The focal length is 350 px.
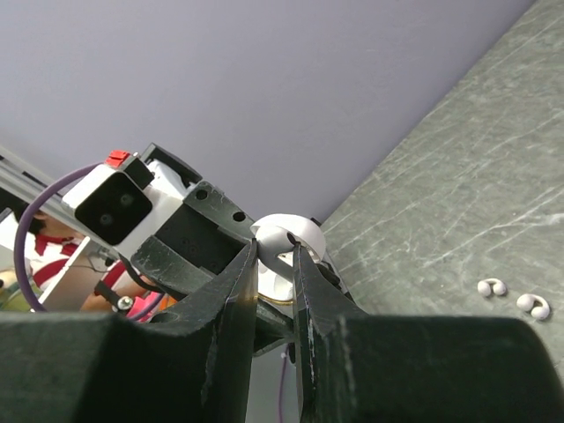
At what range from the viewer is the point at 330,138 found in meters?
0.758

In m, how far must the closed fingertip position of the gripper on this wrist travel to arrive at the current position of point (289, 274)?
0.012

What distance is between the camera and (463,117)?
0.626 meters

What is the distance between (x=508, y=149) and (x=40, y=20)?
802mm

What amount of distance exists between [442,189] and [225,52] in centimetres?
47.0

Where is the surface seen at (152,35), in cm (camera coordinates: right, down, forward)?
(-25.0, -32.1, 63.4)

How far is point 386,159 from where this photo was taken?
29.41 inches

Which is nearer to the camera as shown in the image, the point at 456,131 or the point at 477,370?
the point at 477,370

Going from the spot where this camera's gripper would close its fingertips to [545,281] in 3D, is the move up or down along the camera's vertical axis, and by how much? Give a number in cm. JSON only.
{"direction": "down", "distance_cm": 5.6}

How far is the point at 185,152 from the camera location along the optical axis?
72.4 centimetres

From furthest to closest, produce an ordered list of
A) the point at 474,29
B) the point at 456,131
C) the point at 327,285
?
1. the point at 474,29
2. the point at 456,131
3. the point at 327,285

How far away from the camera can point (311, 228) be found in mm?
154

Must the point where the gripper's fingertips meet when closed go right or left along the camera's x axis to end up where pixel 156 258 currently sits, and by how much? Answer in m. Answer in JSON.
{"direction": "left", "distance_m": 0.076}

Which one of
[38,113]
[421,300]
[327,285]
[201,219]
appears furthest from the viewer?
[38,113]

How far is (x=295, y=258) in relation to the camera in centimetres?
12.4

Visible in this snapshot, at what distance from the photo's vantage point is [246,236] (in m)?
0.211

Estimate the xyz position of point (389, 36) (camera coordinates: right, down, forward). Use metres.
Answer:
(0.206, -0.350, 0.696)

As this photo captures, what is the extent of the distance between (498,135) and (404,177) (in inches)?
6.80

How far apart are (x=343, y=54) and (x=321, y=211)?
345 mm

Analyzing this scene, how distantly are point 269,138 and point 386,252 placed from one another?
1.131ft

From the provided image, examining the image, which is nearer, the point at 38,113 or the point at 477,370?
the point at 477,370

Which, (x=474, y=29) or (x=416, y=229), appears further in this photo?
(x=474, y=29)

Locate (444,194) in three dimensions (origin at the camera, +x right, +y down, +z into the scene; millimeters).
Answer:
(247, -24, 545)

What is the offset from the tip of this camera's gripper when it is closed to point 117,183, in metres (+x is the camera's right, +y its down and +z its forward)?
(-0.106, -0.035, 0.076)

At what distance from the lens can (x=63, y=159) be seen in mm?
696

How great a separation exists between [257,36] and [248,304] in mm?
665

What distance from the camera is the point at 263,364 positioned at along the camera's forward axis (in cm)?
63.3
